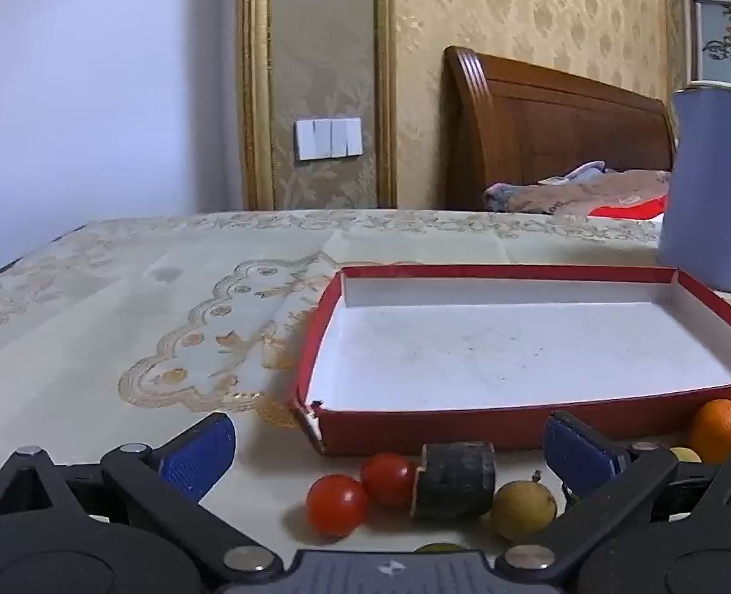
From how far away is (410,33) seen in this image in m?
1.153

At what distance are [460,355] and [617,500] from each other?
0.255 m

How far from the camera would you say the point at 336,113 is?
105.0cm

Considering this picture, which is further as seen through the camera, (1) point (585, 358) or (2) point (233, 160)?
(2) point (233, 160)

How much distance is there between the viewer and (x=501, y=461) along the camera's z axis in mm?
224

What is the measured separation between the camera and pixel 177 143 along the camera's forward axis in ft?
3.075

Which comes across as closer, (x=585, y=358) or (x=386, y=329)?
(x=585, y=358)

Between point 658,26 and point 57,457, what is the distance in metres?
3.053

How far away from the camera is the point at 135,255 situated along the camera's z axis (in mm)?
563

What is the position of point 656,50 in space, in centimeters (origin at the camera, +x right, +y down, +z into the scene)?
(160.6, -139.6, 205.9)

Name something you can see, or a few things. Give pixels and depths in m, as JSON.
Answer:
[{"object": "wooden headboard", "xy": [555, 132], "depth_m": 1.481}, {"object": "shallow red box", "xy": [619, 424], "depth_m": 0.219}, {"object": "small yellowish fruit", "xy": [523, 511], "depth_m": 0.170}]

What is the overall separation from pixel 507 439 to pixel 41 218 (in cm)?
92.6

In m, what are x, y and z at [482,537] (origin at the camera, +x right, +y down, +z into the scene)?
(0.048, 0.101, 0.180)

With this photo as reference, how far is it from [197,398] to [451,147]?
1216 millimetres

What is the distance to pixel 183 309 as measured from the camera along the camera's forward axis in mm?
408

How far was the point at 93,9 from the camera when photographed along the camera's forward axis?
719 millimetres

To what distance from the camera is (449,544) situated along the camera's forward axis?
6.85 inches

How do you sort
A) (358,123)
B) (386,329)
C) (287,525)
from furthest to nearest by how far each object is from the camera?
(358,123), (386,329), (287,525)
